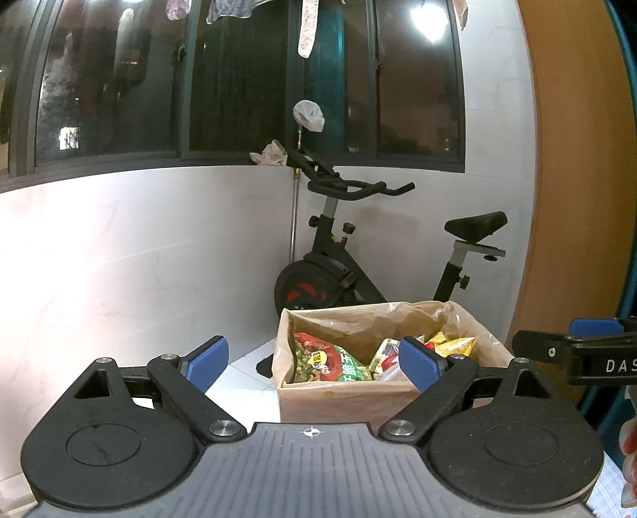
Prompt: Less than 0.13 metres from the camera: is that where the cardboard box seen at <342, 403> is? Reply YES or NO.
Response: NO

Prompt: Locate a yellow packet with one point.
Response: <458, 345>

Prompt: is the spot at pixel <194, 51> closer than 0.5 metres to the camera
Reply YES or NO.
Response: NO

Prompt: Depth estimate for the spot at pixel <368, 74>, please. I need it in metres.
Response: 1.41 metres

Prompt: Locate a black exercise bike with one point.
Response: <346, 259>

